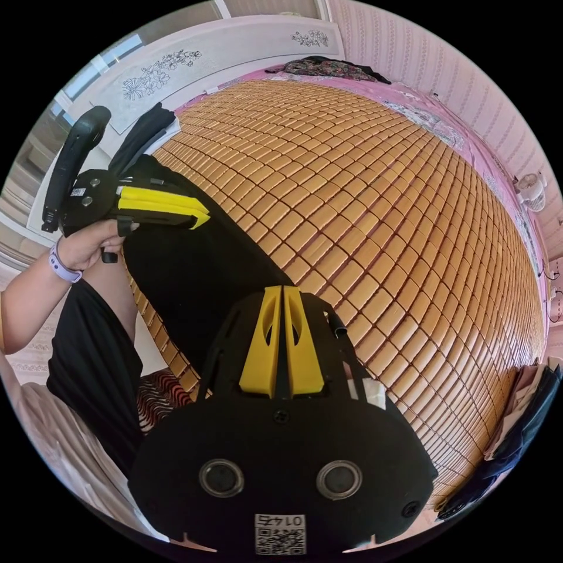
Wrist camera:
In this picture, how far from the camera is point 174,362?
About 0.178 meters.
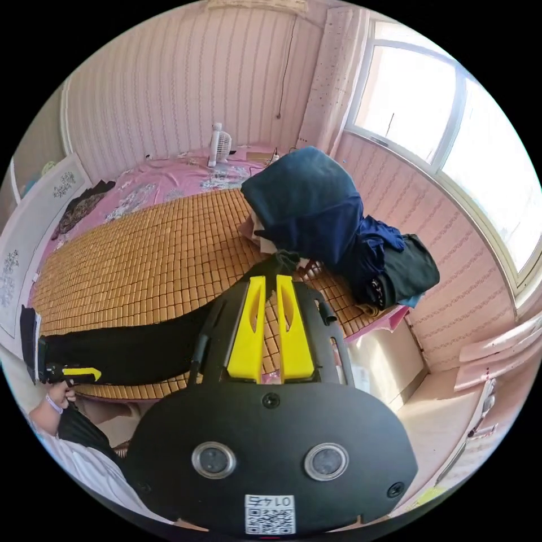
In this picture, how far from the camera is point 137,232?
About 0.493 meters.
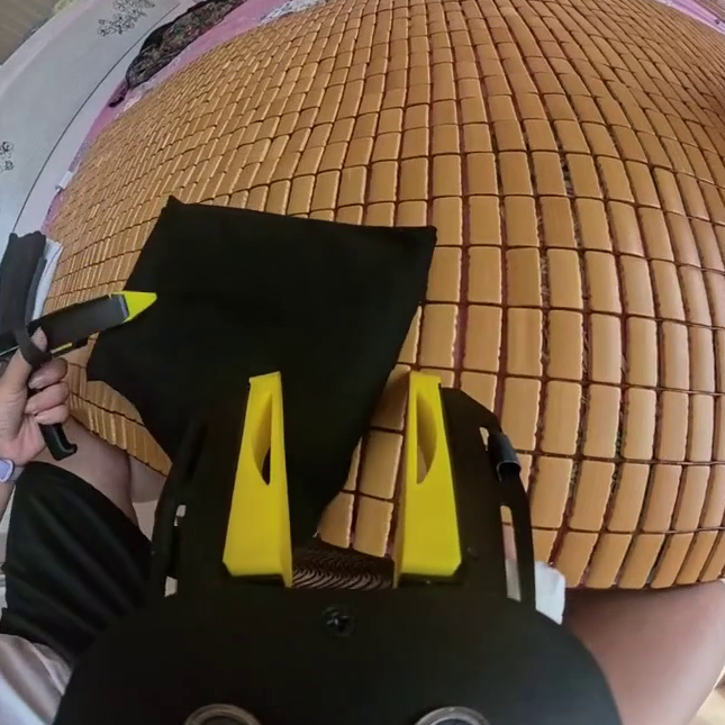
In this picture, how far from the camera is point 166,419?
About 0.216 meters.
